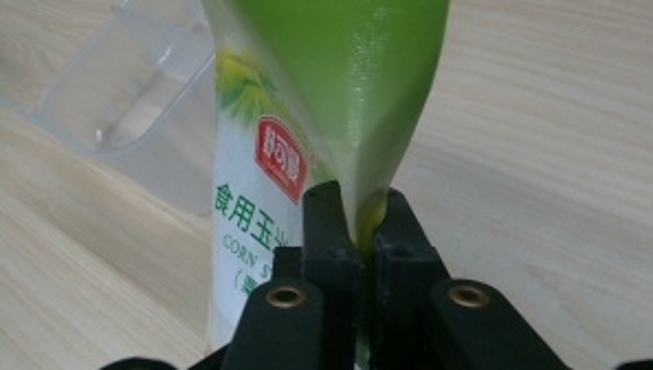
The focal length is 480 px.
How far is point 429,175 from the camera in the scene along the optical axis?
268mm

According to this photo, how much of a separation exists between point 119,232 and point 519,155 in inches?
9.55

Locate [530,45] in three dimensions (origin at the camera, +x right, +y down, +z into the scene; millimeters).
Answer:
(123, -84, 294)

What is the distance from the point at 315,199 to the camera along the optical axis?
0.351 ft

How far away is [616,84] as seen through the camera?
26.9 cm

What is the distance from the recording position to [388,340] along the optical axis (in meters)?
0.08

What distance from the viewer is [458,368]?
2.46 inches

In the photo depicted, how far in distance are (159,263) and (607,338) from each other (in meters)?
0.23

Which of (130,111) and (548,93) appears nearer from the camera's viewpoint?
(548,93)

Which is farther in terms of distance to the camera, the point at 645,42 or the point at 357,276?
the point at 645,42

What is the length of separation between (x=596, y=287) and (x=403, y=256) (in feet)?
0.60

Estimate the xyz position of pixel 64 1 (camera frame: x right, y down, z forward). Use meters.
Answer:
(-0.243, -0.171, 0.434)

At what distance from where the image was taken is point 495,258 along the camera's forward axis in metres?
0.24

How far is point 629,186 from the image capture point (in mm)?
242

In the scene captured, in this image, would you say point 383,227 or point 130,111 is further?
point 130,111

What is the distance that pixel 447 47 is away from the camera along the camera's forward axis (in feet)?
1.01

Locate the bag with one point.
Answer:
(326,93)

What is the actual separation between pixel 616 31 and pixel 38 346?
0.39 metres
